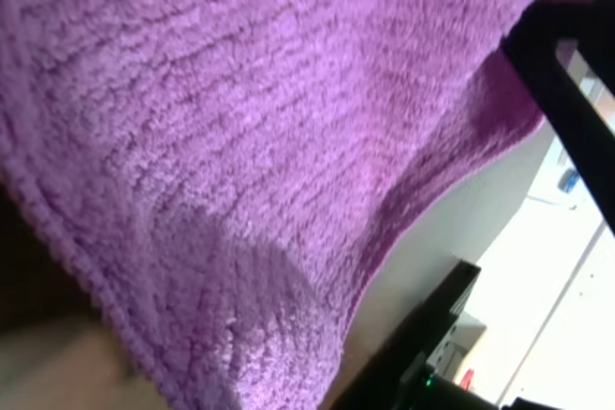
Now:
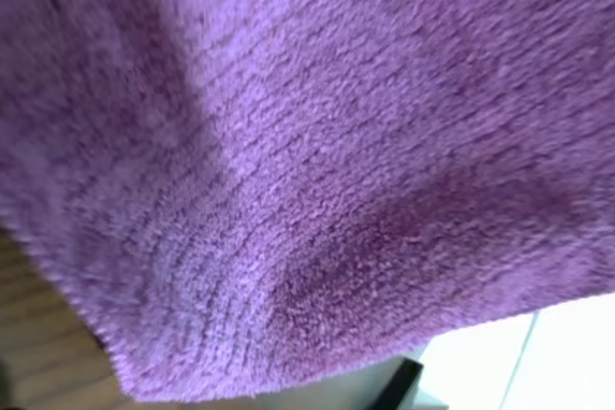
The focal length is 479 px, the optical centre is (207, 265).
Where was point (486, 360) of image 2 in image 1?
[531, 283]
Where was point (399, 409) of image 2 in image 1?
[453, 310]
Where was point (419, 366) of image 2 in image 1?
[475, 269]
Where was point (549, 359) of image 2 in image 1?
[601, 284]
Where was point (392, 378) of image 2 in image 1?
[445, 281]
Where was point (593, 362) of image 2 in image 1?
out of view
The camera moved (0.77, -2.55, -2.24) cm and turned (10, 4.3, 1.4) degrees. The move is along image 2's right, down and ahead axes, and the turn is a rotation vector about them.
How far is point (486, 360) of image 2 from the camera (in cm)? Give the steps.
In image 1: (531, 283)
Lens distortion: small
Corrected for the turn = (531, 283) rotated by (-10, -4.3, -1.4) degrees = (488, 358)
Shift in x = 488 - 486 = 2 px, too small to triangulate
Depth ≈ 327.2 cm
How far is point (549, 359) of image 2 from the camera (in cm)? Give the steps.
In image 1: (601, 284)
Lens distortion: too large to triangulate
Depth ≈ 308.4 cm
